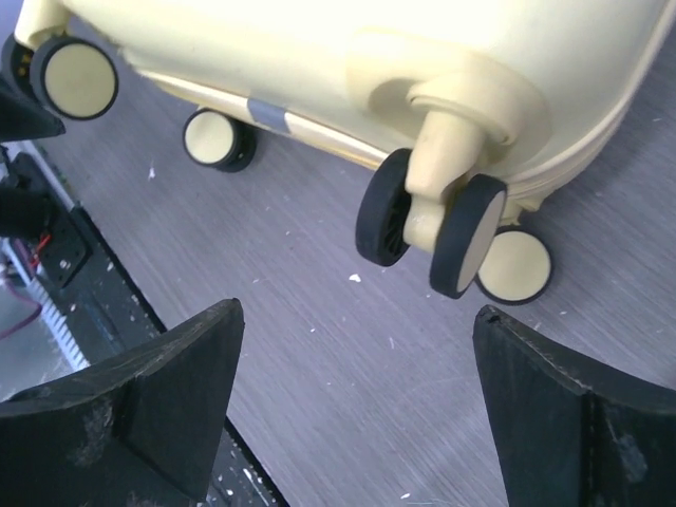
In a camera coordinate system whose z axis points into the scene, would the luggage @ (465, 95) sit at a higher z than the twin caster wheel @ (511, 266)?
No
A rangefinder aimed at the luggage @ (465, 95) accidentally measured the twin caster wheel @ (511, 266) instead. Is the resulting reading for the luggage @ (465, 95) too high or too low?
Too high
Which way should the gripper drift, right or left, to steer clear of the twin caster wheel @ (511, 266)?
Left
